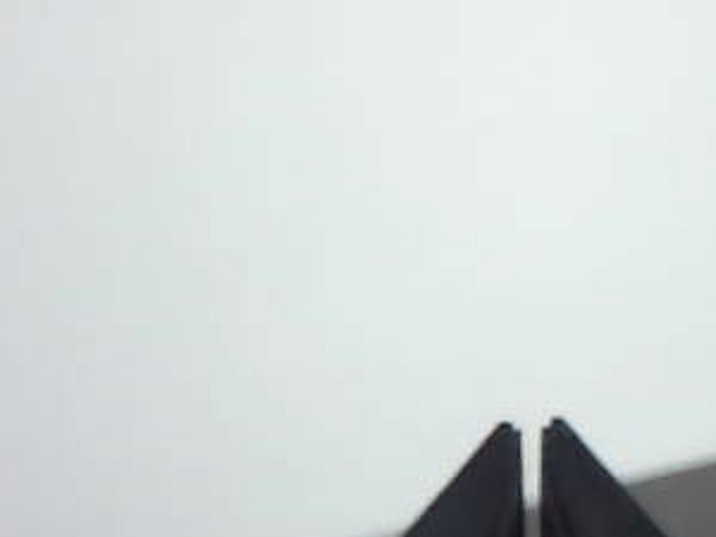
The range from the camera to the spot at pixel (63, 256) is 78.3 cm.
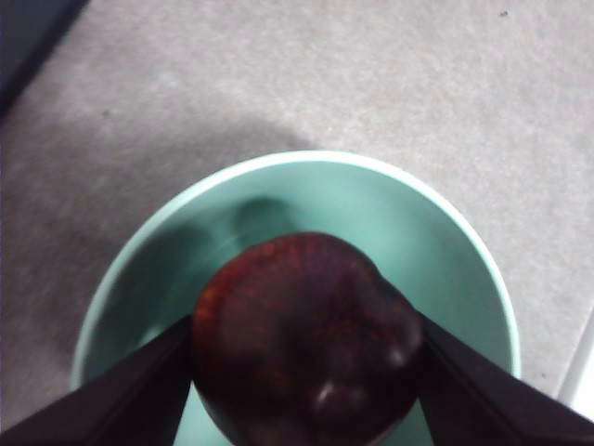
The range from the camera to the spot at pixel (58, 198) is 15.7 cm.
